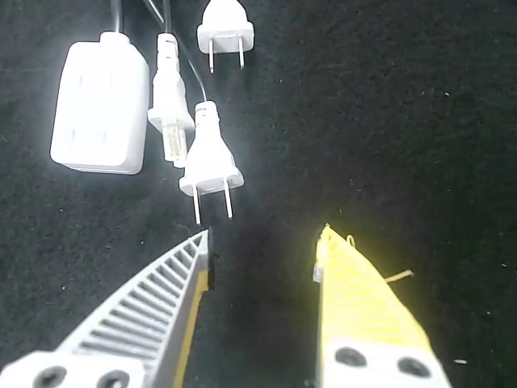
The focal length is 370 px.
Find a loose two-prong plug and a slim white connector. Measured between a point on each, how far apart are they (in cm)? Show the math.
Loose two-prong plug: at (208, 158), depth ≈ 14.2 cm
Slim white connector: at (168, 100), depth ≈ 13.8 cm
Offset across the image ≈ 2.6 cm
Depth offset = 14.2 - 13.8 = 0.4 cm
Straight-line distance = √(offset across the image² + depth offset²) = √(2.6² + 0.4²) = 2.6 cm
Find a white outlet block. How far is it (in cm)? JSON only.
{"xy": [98, 97], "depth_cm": 14.0}
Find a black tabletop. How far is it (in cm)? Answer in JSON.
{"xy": [388, 121], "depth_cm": 15.6}
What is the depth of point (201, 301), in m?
0.141
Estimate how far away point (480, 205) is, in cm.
14.7
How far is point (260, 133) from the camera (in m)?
0.156
